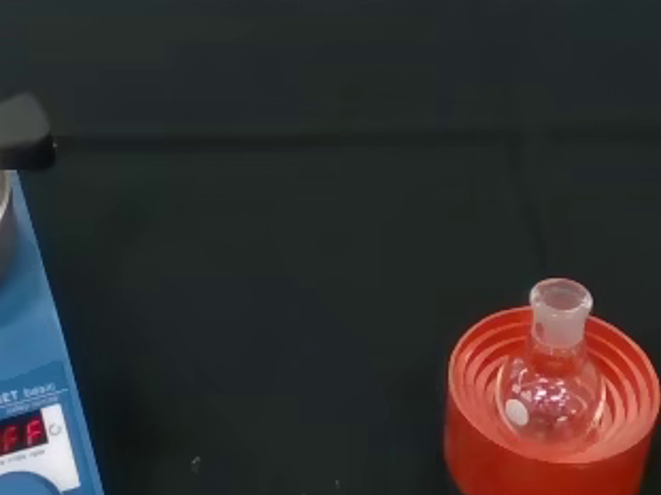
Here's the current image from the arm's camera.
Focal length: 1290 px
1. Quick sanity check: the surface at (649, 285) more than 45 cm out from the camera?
yes
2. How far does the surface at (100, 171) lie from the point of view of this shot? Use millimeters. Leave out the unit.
780
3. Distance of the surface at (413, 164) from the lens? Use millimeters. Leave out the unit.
790
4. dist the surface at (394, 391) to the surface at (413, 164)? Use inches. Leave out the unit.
7.2
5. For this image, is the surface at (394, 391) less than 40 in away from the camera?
yes
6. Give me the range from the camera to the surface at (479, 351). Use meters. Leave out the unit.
0.612
